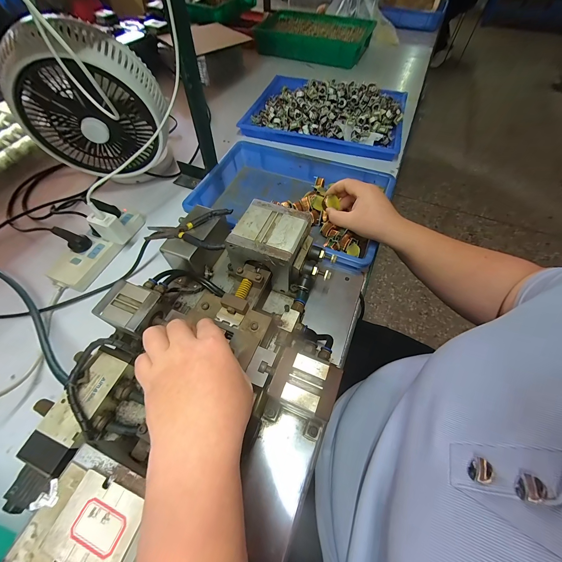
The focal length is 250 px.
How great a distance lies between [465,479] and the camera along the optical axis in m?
0.153

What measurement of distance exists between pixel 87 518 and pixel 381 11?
172.2 cm

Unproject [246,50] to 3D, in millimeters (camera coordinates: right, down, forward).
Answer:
(-145, -978, 1059)

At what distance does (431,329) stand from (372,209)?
3.202 feet

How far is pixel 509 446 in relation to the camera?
0.499 ft

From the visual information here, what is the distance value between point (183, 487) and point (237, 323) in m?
0.180

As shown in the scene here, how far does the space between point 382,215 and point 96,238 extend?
519mm

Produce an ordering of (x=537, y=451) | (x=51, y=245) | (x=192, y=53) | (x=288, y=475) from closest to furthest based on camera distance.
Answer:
1. (x=537, y=451)
2. (x=192, y=53)
3. (x=288, y=475)
4. (x=51, y=245)

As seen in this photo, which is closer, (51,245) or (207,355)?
(207,355)

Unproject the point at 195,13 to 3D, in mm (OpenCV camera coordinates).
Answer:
(-346, -1079, 1009)

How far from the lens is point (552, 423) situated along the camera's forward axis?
5.82 inches

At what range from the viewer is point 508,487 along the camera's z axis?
14.1cm

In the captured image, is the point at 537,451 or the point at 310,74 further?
the point at 310,74

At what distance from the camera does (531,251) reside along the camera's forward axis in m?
1.356

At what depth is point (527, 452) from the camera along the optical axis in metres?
0.145

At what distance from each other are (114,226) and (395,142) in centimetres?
66.1

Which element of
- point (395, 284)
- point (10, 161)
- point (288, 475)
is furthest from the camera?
point (395, 284)

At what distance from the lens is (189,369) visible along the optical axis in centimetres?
19.8

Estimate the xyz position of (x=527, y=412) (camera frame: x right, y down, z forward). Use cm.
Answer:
(15.6, 8.3, 15.8)

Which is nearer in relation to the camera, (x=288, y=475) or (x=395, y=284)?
(x=288, y=475)

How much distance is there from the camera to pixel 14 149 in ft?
1.994

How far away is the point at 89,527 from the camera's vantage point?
183mm

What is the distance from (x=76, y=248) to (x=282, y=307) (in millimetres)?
397
